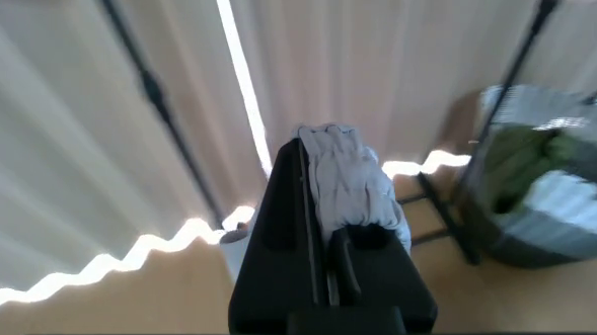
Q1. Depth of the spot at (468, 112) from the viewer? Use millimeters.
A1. About 1139 millimeters.

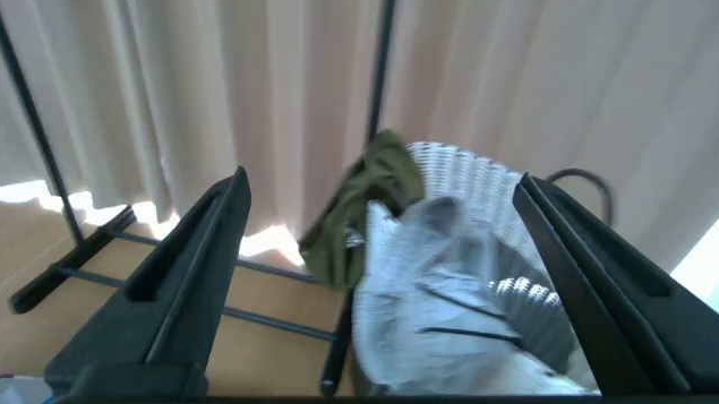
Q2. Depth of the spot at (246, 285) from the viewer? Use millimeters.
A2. About 909 millimeters.

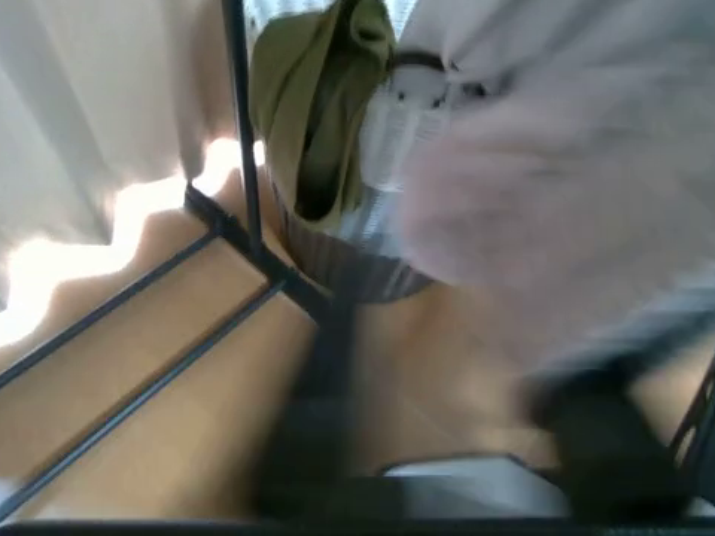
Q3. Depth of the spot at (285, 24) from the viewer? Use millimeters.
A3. About 484 millimeters.

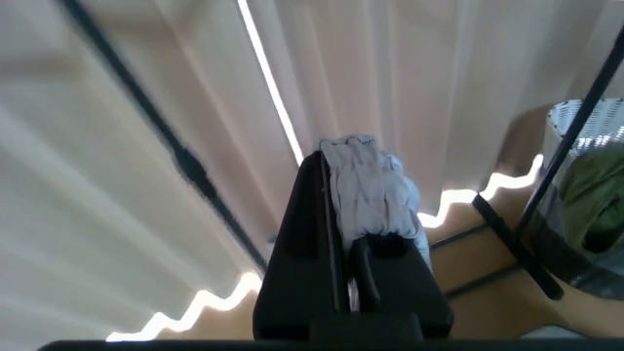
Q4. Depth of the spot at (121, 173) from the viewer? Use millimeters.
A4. About 618 millimeters.

